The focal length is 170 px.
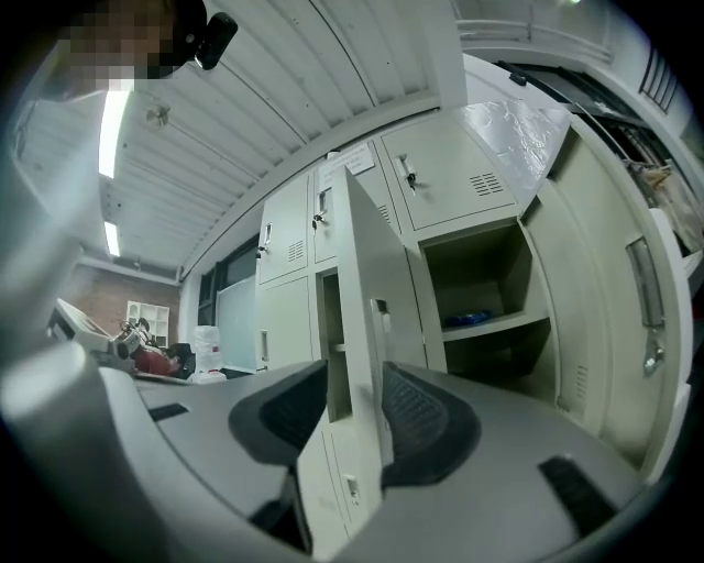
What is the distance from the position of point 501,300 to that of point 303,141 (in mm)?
1989

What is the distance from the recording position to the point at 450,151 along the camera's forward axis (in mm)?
356

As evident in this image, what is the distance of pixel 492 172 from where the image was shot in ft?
0.977

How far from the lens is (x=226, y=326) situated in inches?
87.58

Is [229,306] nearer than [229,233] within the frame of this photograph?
No

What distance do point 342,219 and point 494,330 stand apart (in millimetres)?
381

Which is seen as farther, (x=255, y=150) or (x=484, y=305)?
(x=255, y=150)

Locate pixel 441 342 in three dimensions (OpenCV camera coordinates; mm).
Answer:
(170, 117, 296)

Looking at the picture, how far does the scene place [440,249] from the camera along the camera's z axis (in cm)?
40.1

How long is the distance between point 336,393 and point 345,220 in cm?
46.0

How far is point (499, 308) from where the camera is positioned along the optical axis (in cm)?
54.7

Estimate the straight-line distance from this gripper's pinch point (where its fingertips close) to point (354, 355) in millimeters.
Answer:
12

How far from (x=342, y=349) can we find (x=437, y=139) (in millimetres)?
692

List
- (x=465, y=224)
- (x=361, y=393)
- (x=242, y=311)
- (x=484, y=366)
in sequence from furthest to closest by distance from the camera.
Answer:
(x=242, y=311) > (x=484, y=366) > (x=465, y=224) > (x=361, y=393)

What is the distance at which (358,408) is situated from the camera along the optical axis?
109mm

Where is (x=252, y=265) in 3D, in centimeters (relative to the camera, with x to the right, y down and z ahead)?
(-148.4, -25.3, 217.6)

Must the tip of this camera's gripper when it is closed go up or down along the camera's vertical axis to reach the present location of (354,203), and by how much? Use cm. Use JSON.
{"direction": "up", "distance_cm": 12.6}

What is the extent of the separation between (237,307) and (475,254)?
2741mm

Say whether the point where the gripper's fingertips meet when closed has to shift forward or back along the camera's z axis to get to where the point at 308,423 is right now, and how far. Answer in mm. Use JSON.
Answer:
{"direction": "back", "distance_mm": 34}

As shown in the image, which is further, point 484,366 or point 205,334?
point 205,334

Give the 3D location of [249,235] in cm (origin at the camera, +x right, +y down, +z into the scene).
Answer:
(-158.3, -70.6, 219.2)

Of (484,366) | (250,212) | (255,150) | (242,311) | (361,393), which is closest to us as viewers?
(361,393)

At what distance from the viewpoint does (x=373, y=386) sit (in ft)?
0.361

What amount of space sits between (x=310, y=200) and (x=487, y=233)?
0.574 metres

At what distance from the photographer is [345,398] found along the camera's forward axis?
441mm

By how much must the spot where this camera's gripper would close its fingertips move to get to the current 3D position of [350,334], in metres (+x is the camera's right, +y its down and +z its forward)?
(0.003, -0.015, 0.013)

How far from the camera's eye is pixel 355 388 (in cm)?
11.2
